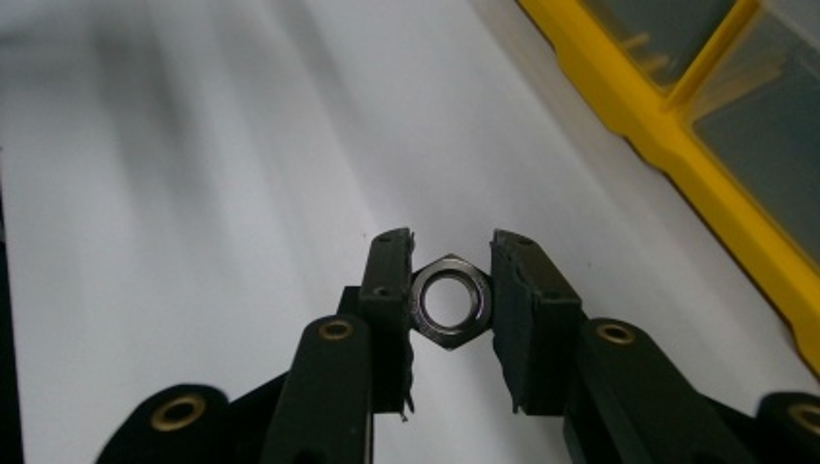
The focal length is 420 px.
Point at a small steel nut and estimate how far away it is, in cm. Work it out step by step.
Pixel: (451, 267)
Opposite edges: (450, 256), (450, 348)
Size in the image = 348 - 256 = 92 px
Real size ≈ 2.0 cm
Distance = focal length * real size / size in the image = 420 * 2.0 / 92 = 9.1 cm
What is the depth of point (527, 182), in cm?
20.8
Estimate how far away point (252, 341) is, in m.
0.191
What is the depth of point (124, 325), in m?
0.199
